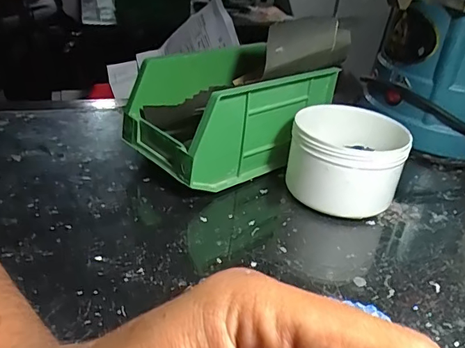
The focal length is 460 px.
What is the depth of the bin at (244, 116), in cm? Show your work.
Opposite edges: (127, 102), (331, 101)
Real size: about 18.6 cm
Size in pixels = sqrt((331 - 127)^2 + (102 - 101)^2) = 204 px
Distance = focal length * real size / size in pixels = 460 * 18.6 / 204 = 41.9 cm
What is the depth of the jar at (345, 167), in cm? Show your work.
Opposite edges: (288, 157), (408, 156)
Real size: about 10.0 cm
Size in pixels = sqrt((408 - 288)^2 + (157 - 156)^2) = 120 px
Distance = focal length * real size / size in pixels = 460 * 10.0 / 120 = 38.3 cm
